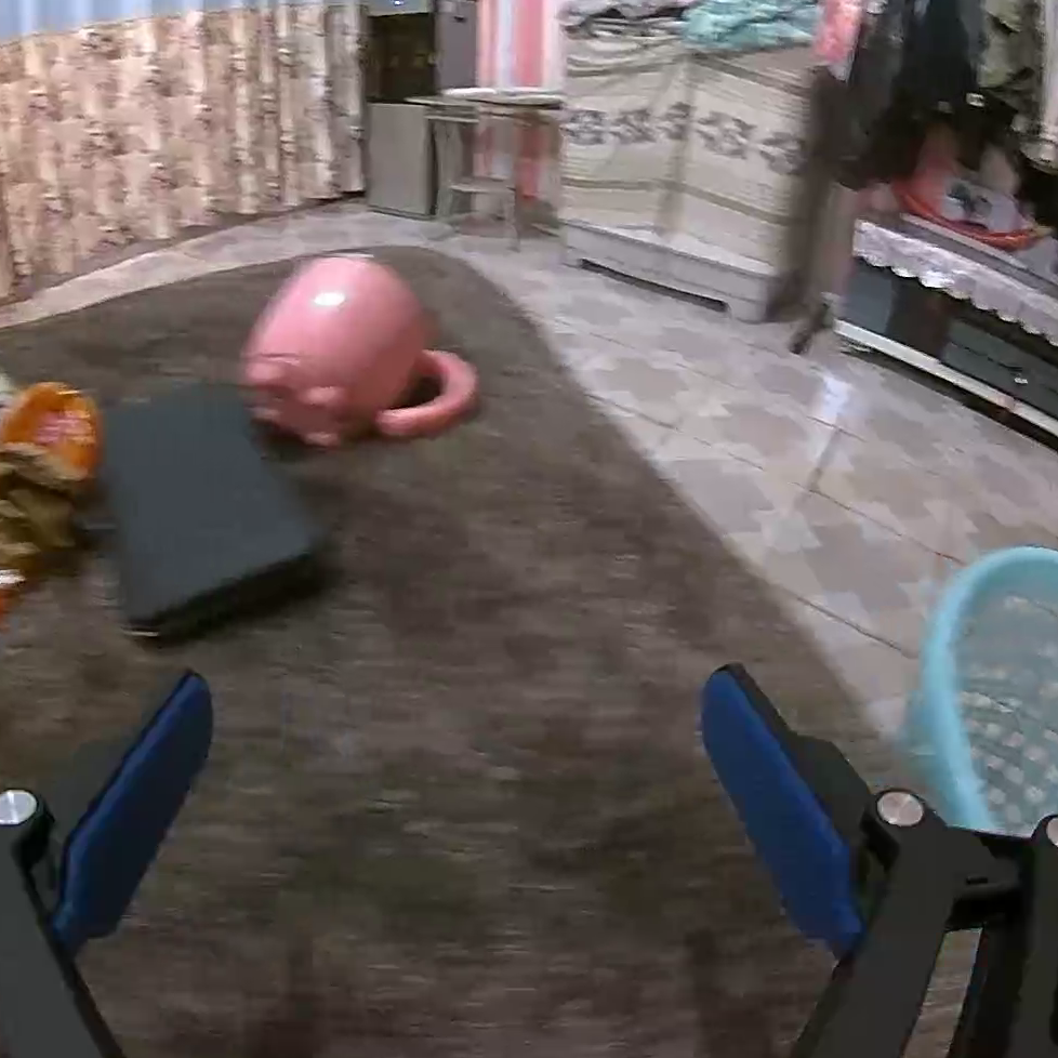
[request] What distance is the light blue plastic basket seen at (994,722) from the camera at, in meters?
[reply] about 0.267 meters
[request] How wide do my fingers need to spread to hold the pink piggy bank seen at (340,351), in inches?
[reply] about 3.4 inches
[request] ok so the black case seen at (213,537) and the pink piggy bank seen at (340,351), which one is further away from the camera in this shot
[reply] the pink piggy bank
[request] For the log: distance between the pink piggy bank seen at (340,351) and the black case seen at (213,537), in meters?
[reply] about 0.100 meters
